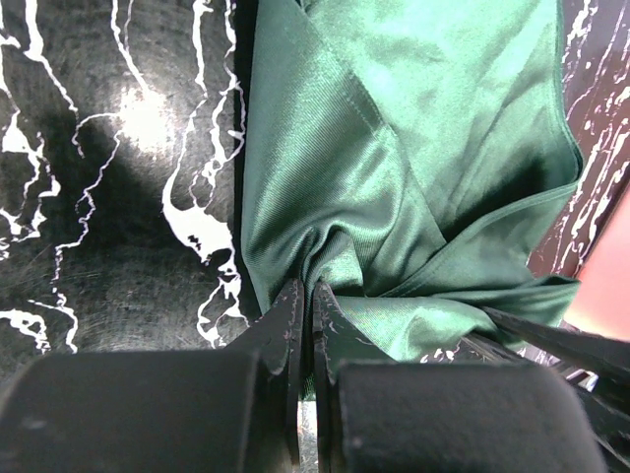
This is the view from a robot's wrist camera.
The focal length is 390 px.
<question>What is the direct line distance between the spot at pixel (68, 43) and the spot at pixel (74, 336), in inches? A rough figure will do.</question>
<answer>3</answer>
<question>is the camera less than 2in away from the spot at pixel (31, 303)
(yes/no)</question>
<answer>no</answer>
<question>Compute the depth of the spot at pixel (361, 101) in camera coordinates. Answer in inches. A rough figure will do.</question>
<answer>6</answer>
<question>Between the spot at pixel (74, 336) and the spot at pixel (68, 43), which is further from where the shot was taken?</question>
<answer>spot at pixel (74, 336)</answer>
